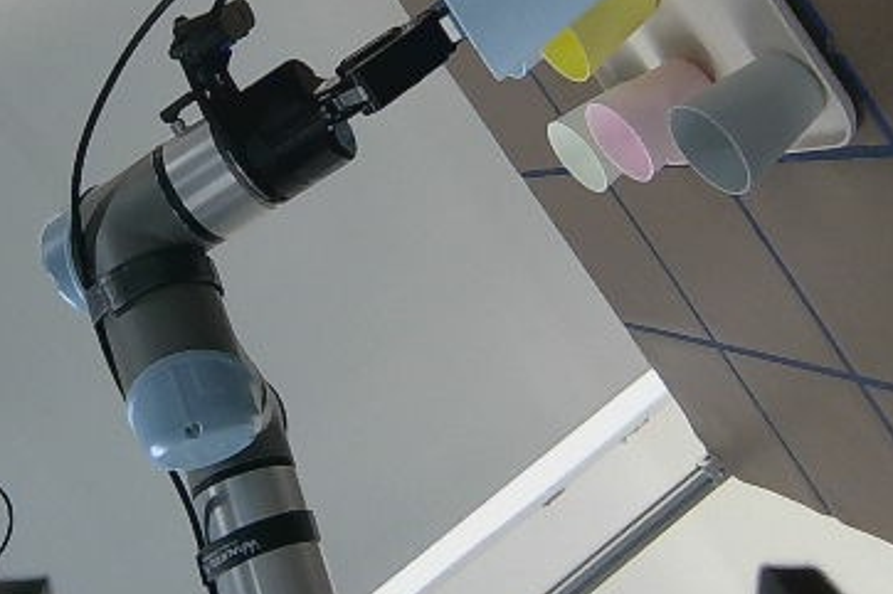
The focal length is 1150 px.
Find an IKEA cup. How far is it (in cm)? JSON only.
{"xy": [756, 112], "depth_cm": 77.2}
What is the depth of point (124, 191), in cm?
73.4
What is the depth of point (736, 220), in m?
1.026
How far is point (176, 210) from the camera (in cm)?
72.1
